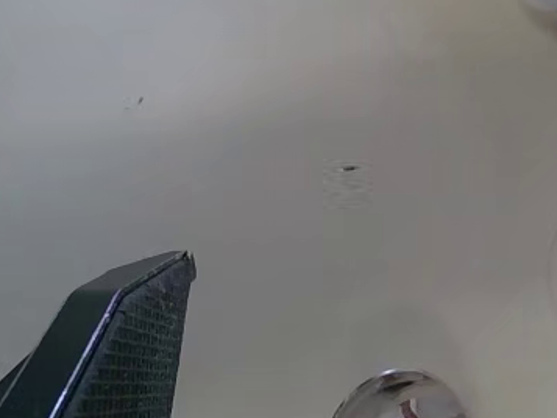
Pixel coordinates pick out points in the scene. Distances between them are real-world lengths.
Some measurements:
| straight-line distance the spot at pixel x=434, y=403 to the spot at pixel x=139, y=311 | 12cm |
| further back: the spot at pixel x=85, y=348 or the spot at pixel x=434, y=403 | The spot at pixel x=434, y=403 |
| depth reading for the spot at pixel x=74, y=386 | 6cm |
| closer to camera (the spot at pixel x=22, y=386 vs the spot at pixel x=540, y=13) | The spot at pixel x=22, y=386 |
